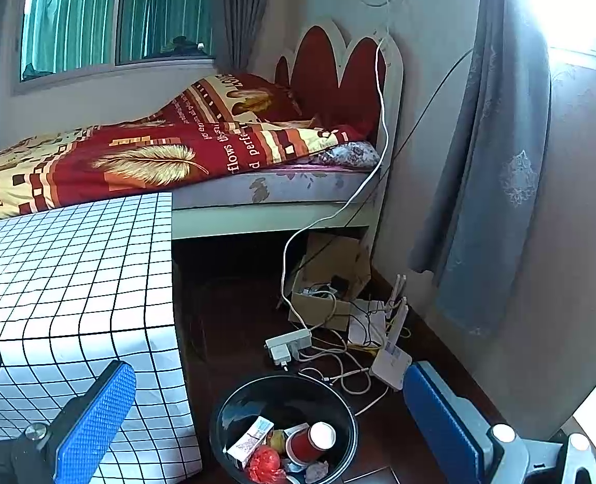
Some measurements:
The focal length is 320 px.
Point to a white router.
(392, 358)
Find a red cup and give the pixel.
(309, 443)
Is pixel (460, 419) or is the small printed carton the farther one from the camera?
The small printed carton
